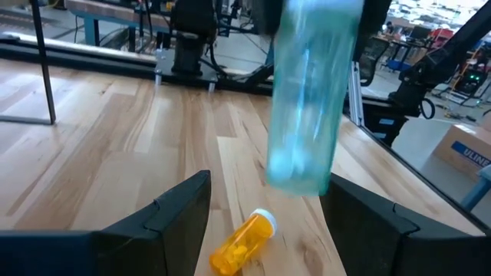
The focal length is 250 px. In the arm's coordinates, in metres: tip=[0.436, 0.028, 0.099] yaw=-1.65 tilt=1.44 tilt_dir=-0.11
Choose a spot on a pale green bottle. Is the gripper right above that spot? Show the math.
Pale green bottle: at (308, 100)
Going straight down, the gripper lands at: (270, 183)
Offset right in the image: about 0.002 m
Offset up in the image: about -0.010 m, after correcting for the viewing angle (in raw pixels, the point is above the landing spot)
Image right, in the arm's axes = (cos(yaw), sin(yaw)) = (cos(-1.65), sin(-1.65)) = (-0.079, -0.997)
Image up, in the arm's axes = (-sin(yaw), cos(yaw)) = (0.997, -0.079)
Move = offset right * image right + offset up * image up = 0.002 * (-0.079, -0.997) + (-0.010) * (0.997, -0.079) = (-0.010, -0.001) m
Target = tip + move = (0.436, 0.028) + (-0.010, -0.001) = (0.426, 0.027) m
Distance to move = sqrt((-0.010)^2 + (-0.001)^2) = 0.010 m
Lined up (within 0.02 m)? 0.010 < 0.02, so yes
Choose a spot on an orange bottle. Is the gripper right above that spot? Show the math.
Orange bottle: at (245, 244)
Going straight down, the gripper lands at: (270, 183)
Offset right in the image: about 0.009 m, after correcting for the viewing angle (in raw pixels, the point is left of the landing spot)
Offset up in the image: about 0.053 m, after correcting for the viewing angle (in raw pixels, the point is below the landing spot)
Image right, in the arm's axes = (cos(yaw), sin(yaw)) = (cos(-1.65), sin(-1.65)) = (-0.079, -0.997)
Image up, in the arm's axes = (-sin(yaw), cos(yaw)) = (0.997, -0.079)
Move = offset right * image right + offset up * image up = 0.009 * (-0.079, -0.997) + 0.053 * (0.997, -0.079) = (0.052, -0.013) m
Target = tip + move = (0.436, 0.028) + (0.052, -0.013) = (0.488, 0.015) m
Distance to move = sqrt(0.052^2 + (-0.013)^2) = 0.054 m
Lined up (within 0.02 m)? 0.054 >= 0.02, so no
